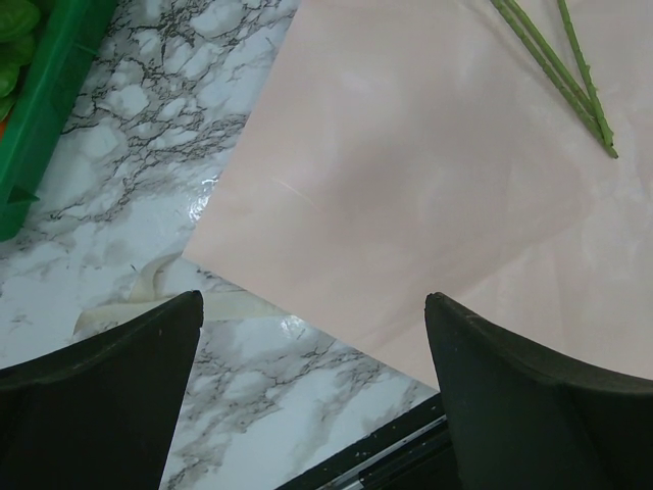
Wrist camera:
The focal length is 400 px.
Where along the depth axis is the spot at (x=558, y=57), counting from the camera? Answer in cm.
30.2 cm
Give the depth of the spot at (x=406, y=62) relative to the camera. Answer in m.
0.303 m
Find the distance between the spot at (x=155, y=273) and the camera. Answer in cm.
34.3 cm
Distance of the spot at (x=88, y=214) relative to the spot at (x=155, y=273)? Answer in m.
0.072 m
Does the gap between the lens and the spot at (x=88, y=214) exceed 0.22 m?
Yes
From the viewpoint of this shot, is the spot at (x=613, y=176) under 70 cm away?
Yes
